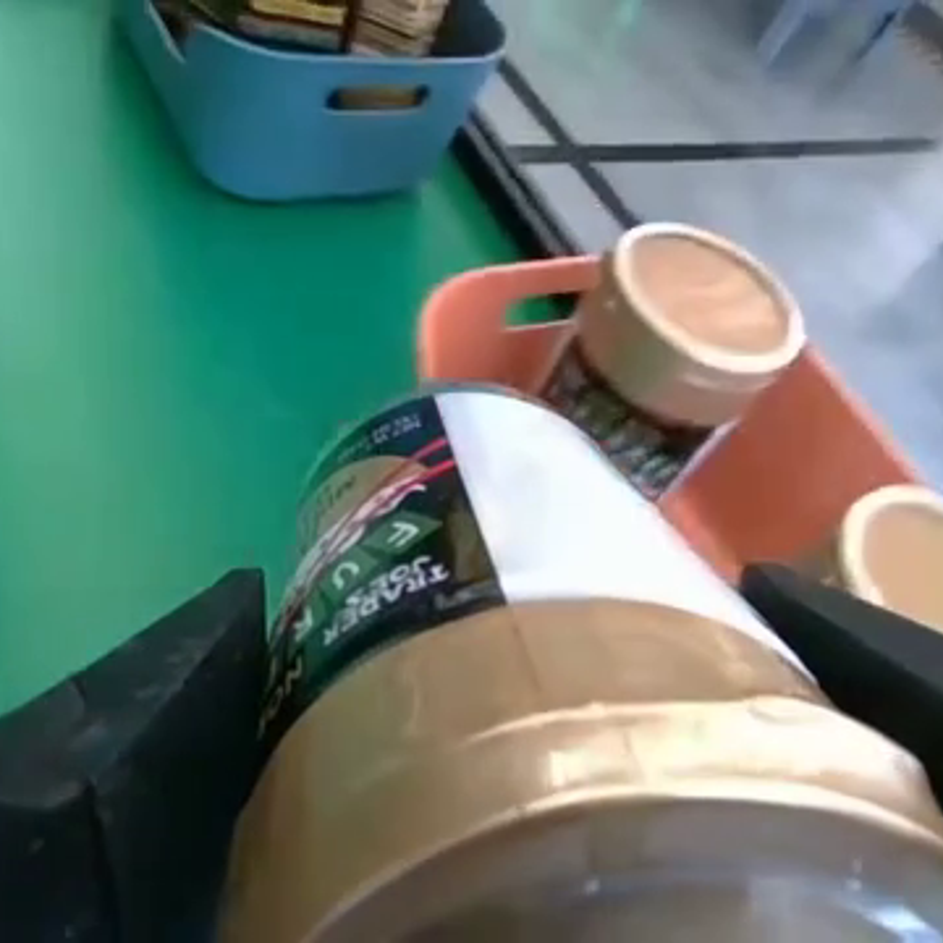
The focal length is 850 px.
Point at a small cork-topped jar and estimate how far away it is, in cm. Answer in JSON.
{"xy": [687, 339], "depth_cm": 23.0}
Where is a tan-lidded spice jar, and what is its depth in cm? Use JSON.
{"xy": [569, 771], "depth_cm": 5.5}
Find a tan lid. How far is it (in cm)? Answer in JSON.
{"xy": [931, 564], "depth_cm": 20.2}
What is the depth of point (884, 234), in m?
2.526
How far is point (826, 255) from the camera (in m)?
2.342
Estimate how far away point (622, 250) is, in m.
0.242
